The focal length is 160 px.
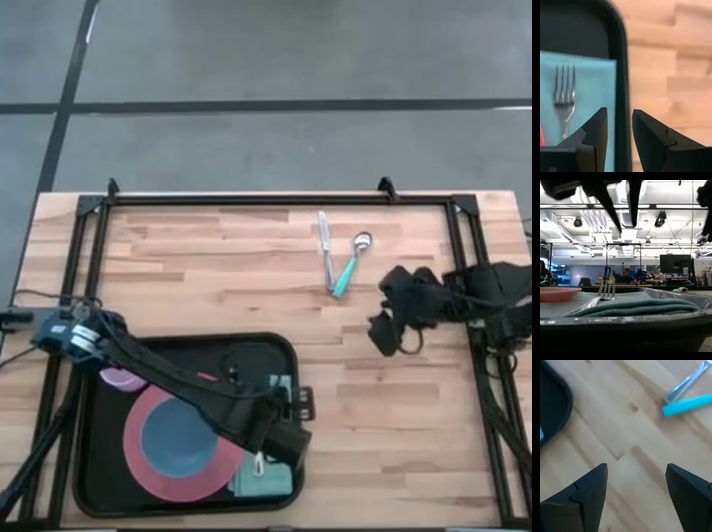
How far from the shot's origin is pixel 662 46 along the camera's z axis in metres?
0.26

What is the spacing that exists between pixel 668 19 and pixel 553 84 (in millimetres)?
207

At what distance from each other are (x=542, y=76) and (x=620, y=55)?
11.1 cm

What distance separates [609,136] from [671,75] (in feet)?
0.46

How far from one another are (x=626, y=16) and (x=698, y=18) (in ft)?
0.44

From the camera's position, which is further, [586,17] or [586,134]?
[586,17]

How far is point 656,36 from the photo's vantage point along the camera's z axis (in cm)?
25.6

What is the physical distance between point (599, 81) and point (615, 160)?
0.12 m

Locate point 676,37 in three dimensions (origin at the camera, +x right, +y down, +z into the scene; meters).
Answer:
(0.082, -0.081, 0.270)

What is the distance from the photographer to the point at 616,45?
0.746 ft

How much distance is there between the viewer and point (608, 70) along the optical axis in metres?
0.22

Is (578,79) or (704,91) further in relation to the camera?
(704,91)

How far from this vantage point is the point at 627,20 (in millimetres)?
238

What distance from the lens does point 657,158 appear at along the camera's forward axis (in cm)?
6.9

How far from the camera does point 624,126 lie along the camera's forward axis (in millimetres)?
226

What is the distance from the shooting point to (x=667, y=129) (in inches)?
3.00

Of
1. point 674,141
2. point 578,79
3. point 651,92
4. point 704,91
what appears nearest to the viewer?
point 674,141

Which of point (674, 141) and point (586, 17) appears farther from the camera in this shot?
point (586, 17)

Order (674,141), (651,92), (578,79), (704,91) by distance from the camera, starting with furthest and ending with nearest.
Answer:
(704,91) → (651,92) → (578,79) → (674,141)

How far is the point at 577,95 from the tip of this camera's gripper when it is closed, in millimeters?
110

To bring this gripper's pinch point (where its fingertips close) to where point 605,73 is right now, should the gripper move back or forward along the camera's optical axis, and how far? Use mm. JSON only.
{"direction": "forward", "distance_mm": 105}

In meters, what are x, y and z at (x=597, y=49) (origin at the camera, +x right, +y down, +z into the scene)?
(-0.041, -0.052, 0.217)

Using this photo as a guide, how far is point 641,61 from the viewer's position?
24.5 centimetres

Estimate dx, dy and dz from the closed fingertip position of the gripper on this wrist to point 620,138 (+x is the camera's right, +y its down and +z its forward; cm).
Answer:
(-0.4, 5.6, 11.5)

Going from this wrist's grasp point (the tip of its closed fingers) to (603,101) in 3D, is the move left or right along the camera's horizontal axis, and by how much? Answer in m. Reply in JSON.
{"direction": "left", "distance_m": 0.027}

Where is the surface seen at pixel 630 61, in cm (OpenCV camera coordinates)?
(0.6, -3.7, 23.9)

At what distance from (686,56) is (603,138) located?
0.24 meters
